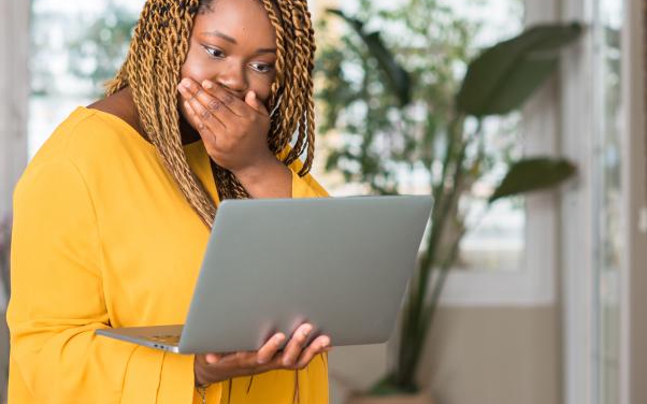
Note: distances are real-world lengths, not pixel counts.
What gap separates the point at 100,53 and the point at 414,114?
1.39 m

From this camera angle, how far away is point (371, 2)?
517cm

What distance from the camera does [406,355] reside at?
193 inches

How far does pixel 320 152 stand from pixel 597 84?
1.22 m

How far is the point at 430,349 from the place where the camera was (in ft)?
17.0

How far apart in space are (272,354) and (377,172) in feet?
12.3

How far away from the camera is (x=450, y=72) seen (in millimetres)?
5200

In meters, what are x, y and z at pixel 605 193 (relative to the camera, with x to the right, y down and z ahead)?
(1.12, -0.03, 4.68)

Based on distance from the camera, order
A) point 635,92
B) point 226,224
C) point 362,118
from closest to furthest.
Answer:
point 226,224 → point 635,92 → point 362,118

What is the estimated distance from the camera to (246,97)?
4.71 feet

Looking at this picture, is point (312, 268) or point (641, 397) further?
point (641, 397)

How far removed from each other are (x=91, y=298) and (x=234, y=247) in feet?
0.79

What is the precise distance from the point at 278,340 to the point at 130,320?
0.68ft

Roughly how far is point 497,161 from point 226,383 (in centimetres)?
382

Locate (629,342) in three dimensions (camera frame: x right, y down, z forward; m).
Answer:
(1.08, 0.50, 4.18)

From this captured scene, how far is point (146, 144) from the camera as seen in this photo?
1450mm

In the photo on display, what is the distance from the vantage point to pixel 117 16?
518cm

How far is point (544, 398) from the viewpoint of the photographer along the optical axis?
5242 millimetres

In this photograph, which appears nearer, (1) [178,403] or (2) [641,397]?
(1) [178,403]

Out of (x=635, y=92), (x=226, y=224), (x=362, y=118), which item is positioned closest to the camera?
(x=226, y=224)

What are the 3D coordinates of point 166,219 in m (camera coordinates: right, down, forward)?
(-0.19, 0.02, 1.42)

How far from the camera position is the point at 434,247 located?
4.80m

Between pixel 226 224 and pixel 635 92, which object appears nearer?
pixel 226 224
